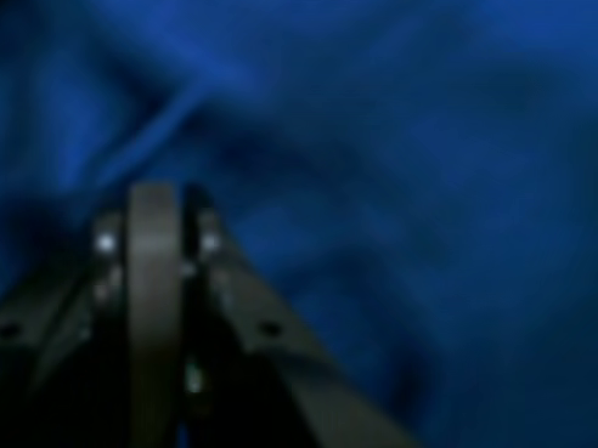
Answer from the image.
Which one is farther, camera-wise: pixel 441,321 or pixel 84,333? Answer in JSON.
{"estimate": "pixel 441,321"}

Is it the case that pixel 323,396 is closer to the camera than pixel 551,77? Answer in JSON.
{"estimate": true}

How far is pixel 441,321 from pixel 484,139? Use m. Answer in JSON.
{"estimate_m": 0.052}

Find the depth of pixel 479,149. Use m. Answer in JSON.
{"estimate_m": 0.201}

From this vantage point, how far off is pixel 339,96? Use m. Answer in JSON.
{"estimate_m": 0.183}

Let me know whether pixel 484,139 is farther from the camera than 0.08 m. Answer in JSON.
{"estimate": true}

